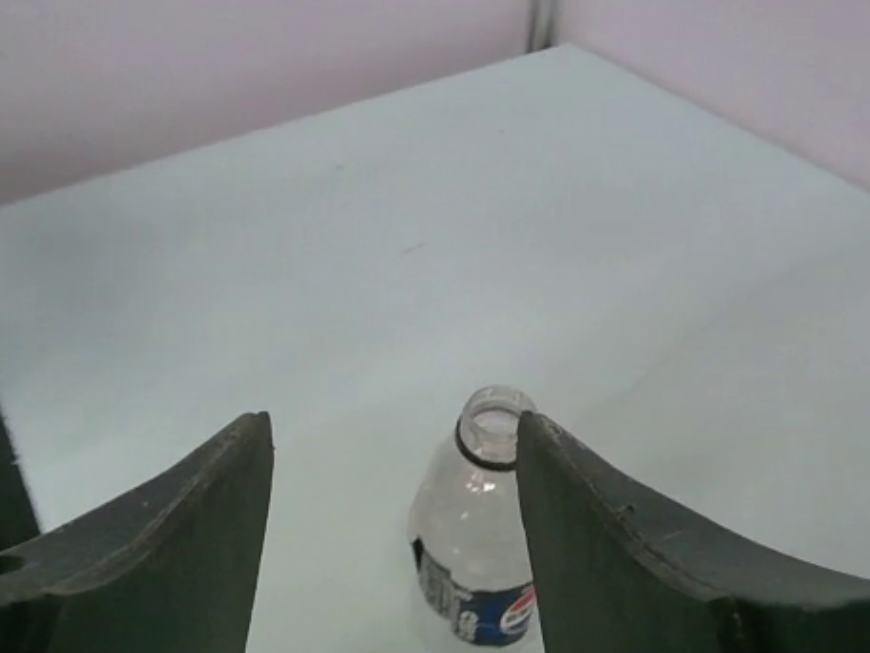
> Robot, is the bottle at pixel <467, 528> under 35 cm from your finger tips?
Yes
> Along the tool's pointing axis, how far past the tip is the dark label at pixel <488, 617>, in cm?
2.3
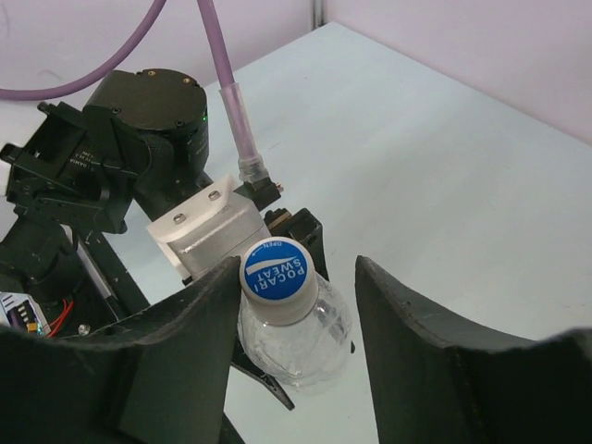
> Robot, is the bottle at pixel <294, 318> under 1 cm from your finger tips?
No
